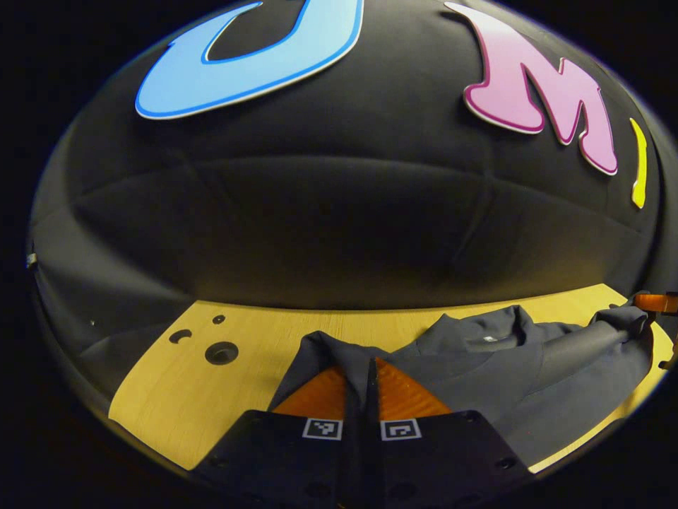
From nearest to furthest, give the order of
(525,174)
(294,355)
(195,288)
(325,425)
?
(325,425) < (525,174) < (294,355) < (195,288)

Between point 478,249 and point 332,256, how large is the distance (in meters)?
0.192

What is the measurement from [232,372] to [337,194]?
0.936 ft

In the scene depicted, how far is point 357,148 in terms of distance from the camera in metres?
0.192

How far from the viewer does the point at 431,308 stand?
35.0cm

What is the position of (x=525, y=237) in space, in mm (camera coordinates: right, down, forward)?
(263, -30, 240)

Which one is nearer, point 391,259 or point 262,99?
point 262,99

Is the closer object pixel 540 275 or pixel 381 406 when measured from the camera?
pixel 381 406

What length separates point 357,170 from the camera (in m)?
0.205

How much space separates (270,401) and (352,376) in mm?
173

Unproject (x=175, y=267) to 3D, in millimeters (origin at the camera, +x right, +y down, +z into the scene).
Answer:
(-274, 22, 304)

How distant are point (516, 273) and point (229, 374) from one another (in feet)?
1.530

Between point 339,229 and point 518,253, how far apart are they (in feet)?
0.872

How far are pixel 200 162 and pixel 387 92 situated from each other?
20.6cm

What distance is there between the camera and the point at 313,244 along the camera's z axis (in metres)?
0.264

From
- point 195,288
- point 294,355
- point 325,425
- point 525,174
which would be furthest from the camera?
point 195,288

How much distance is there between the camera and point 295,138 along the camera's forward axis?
0.187 metres

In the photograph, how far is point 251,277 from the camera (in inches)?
12.17

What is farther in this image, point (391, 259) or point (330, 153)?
point (391, 259)

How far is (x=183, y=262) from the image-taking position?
0.296 m

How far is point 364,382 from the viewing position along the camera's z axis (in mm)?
104

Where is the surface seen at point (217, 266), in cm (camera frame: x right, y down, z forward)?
(-18.0, 1.9, 29.9)

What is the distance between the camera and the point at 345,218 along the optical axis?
241 mm
